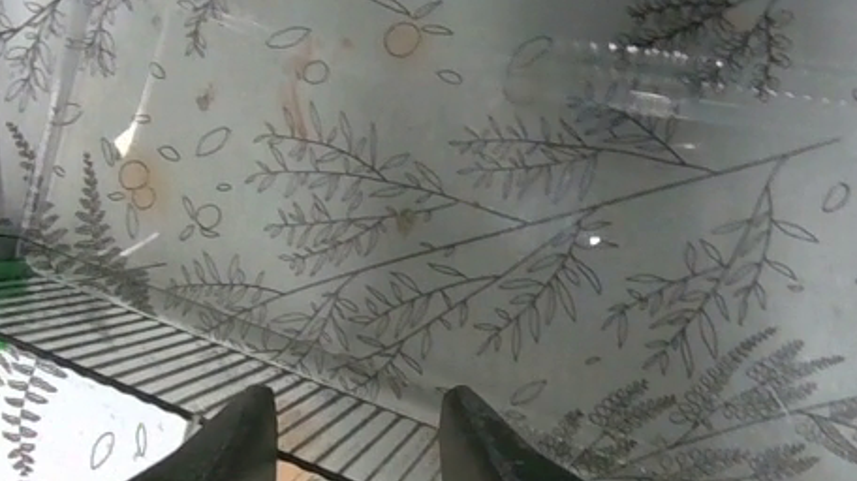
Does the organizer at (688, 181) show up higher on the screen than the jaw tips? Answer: Yes.
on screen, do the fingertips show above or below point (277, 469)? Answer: Above.
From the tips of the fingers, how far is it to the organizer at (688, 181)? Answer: 8.6 centimetres.
